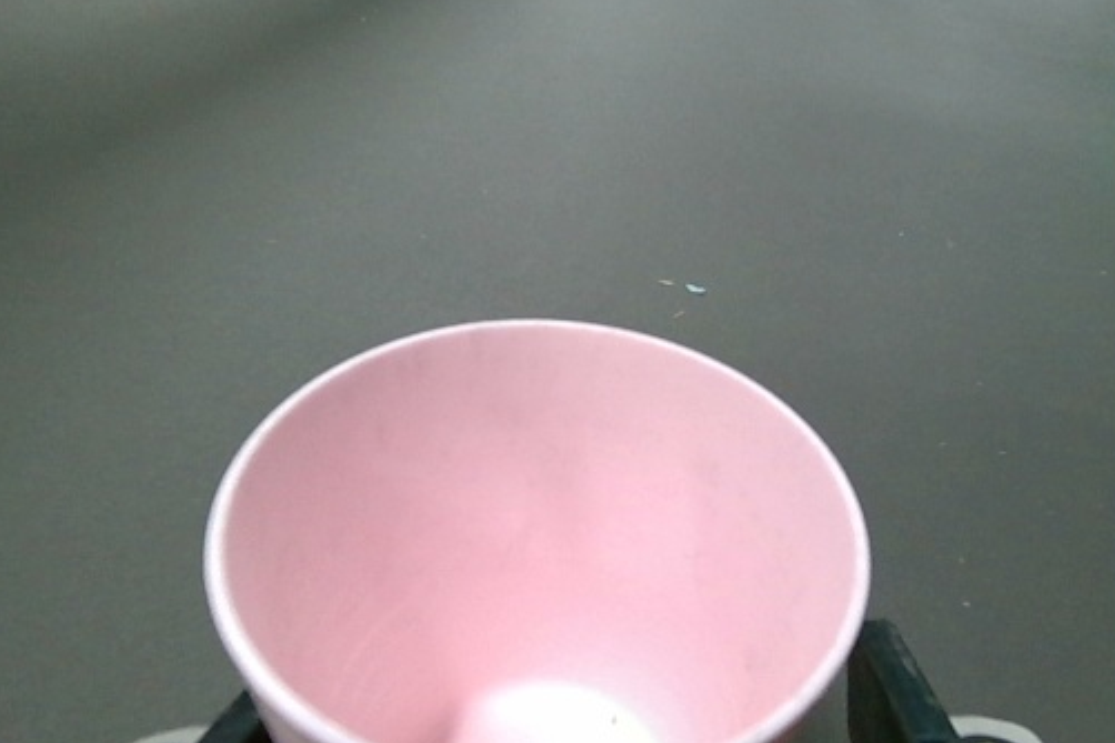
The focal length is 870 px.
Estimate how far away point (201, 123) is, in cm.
37.4
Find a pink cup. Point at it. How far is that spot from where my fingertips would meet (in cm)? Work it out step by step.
Where the fingertips would meet: at (603, 682), depth ≈ 16.4 cm
Pink cup: at (539, 568), depth ≈ 15.3 cm
Forward = object depth − fingertip depth = 15.3 − 16.4 = -1.1 cm
Right of the fingertips ≈ -1.0 cm
Down from the fingertips ≈ -2.5 cm
Total distance = √(forward² + right² + down²) = √((-1.1)² + (-1.0)² + (-2.5)²) = 2.9 cm
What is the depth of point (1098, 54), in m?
0.70
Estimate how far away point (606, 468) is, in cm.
14.1
